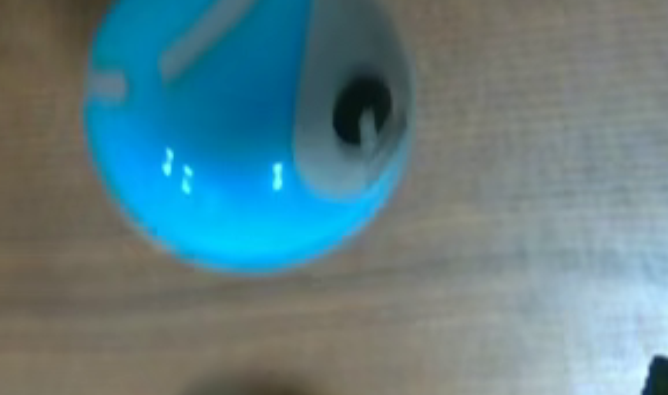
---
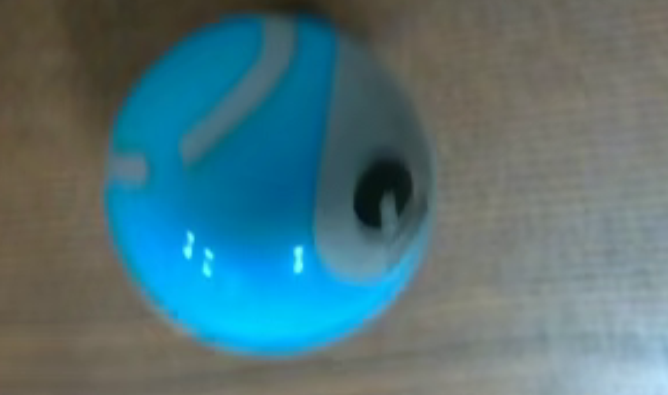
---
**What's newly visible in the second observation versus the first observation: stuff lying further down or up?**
up

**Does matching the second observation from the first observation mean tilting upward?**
yes

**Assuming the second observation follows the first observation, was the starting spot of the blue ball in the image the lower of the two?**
no

